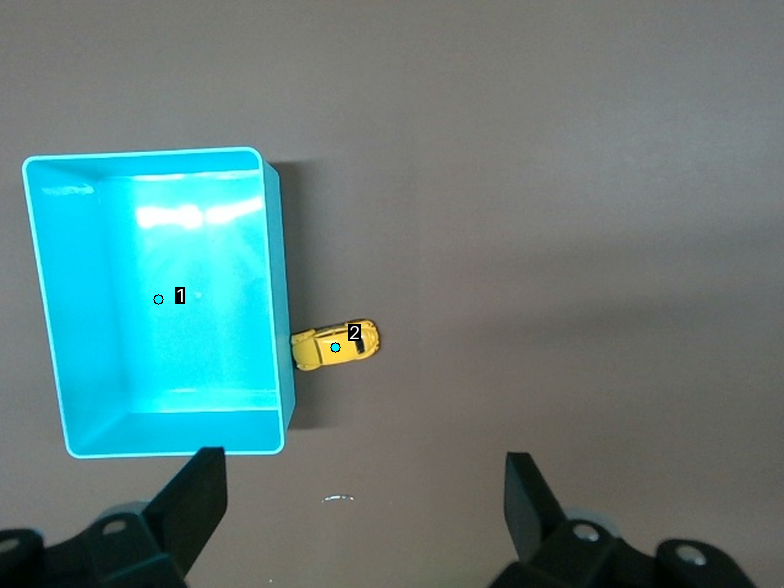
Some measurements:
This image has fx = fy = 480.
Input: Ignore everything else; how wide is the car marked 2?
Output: 1.8 inches.
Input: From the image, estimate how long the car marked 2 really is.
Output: 4.2 inches.
